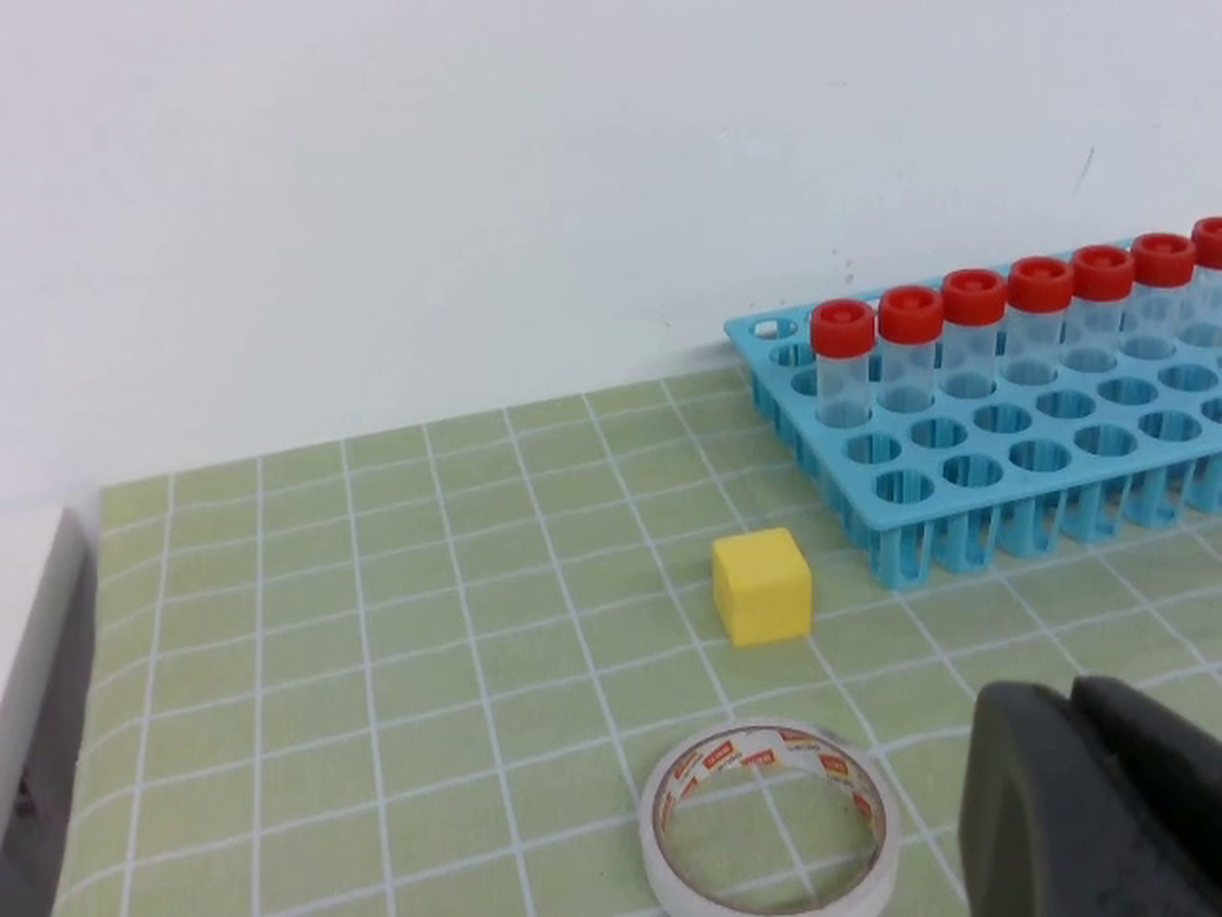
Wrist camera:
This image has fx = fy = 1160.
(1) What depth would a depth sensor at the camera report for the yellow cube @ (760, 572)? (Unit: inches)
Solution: The yellow cube @ (760, 572) appears at a camera distance of 20.4 inches.
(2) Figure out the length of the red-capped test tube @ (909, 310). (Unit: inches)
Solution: Measured along its longest side, the red-capped test tube @ (909, 310) is about 2.5 inches.
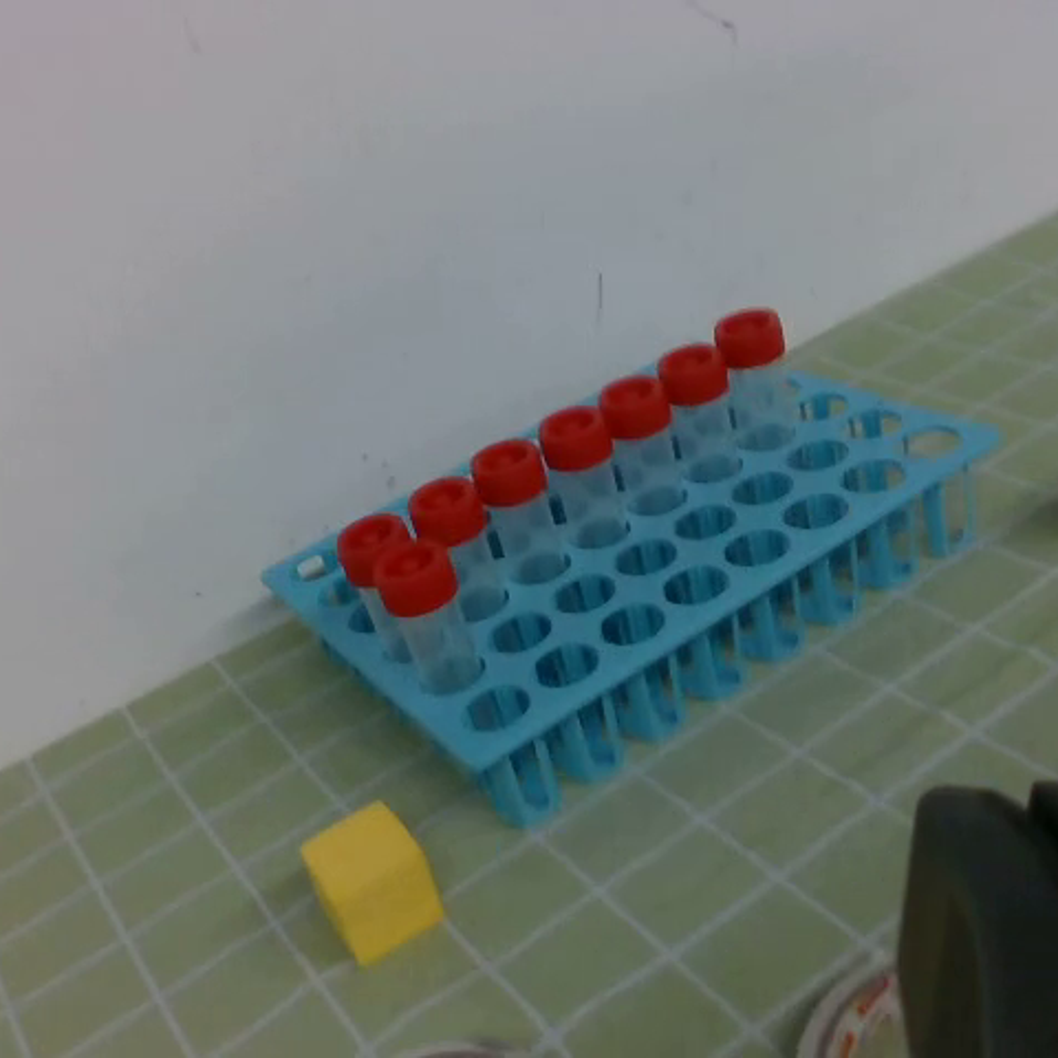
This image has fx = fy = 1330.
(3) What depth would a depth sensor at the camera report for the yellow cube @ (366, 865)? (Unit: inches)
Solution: The yellow cube @ (366, 865) appears at a camera distance of 19.1 inches.
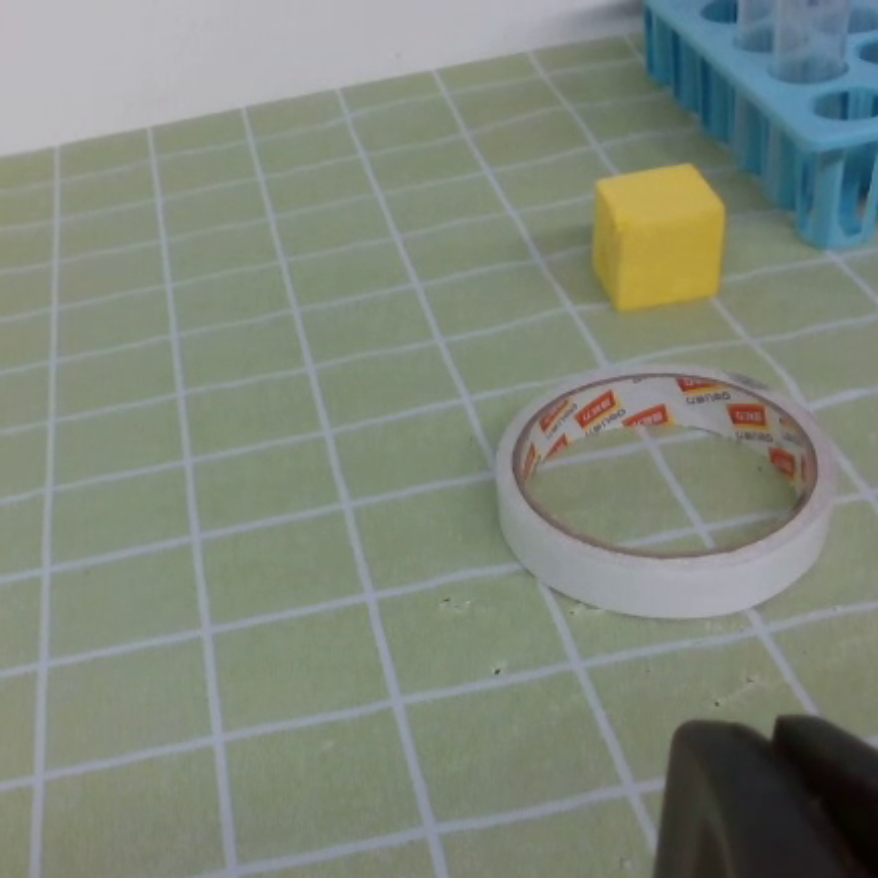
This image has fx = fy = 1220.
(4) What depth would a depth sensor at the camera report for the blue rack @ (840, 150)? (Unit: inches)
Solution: The blue rack @ (840, 150) appears at a camera distance of 17.1 inches.
